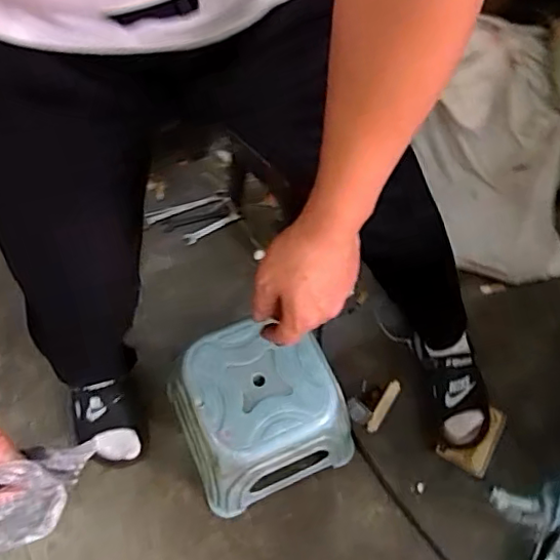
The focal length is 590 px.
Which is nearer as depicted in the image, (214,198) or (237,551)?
(237,551)

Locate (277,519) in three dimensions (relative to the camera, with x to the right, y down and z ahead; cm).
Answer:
(-0.5, 42.1, 104.2)

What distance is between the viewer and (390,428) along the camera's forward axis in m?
1.12

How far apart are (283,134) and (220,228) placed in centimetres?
76.1

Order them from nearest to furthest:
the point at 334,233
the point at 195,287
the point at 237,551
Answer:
the point at 334,233
the point at 237,551
the point at 195,287

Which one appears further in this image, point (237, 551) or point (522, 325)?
point (522, 325)

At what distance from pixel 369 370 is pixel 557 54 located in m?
0.74

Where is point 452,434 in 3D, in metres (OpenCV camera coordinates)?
(0.312, 0.278, 1.070)

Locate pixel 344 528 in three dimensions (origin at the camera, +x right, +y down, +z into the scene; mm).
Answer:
(112, 435, 1039)

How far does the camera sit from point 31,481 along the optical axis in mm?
409

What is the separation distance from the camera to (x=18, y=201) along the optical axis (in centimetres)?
55.2

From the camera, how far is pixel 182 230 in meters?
1.33

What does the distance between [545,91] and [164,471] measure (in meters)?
1.07

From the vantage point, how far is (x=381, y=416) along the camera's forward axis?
43.91 inches

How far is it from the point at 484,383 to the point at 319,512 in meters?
0.40

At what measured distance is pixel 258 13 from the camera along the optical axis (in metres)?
0.47

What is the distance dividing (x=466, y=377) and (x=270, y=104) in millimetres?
710

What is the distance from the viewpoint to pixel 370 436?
43.49 inches

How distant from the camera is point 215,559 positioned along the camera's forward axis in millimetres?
1013

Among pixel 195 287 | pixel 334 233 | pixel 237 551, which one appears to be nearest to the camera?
pixel 334 233

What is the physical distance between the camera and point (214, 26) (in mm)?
451

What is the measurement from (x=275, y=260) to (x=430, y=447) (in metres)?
0.77

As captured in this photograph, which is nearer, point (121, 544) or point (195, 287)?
point (121, 544)
